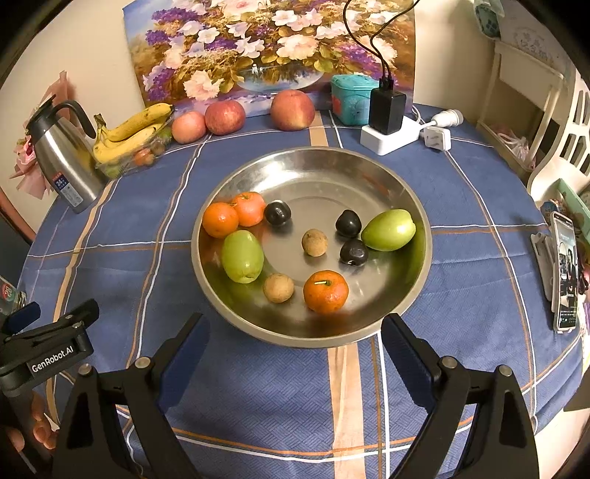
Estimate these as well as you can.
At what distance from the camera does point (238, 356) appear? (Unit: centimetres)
17.5 centimetres
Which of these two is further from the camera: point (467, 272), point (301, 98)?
Point (301, 98)
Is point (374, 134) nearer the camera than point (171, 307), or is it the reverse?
Point (171, 307)
